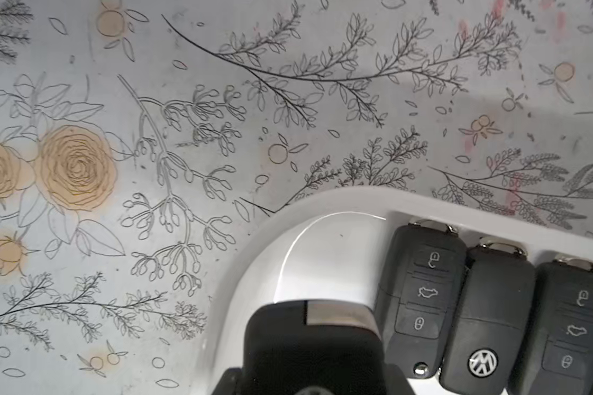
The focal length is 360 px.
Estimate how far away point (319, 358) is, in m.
0.076
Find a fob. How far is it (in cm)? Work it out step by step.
Position in the image: (493, 308)
Endpoints: (456, 310), (525, 327)
Size in the image = sqrt((525 - 456)**2 + (327 - 310)**2) = 71 px
Physical size ~ 3.1 cm
Depth = focal length * physical size / size in the image = 360 * 3.1 / 71 = 15.7 cm
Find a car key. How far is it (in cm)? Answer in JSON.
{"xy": [574, 294], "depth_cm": 15.7}
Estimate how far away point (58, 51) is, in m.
0.166
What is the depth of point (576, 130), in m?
0.165
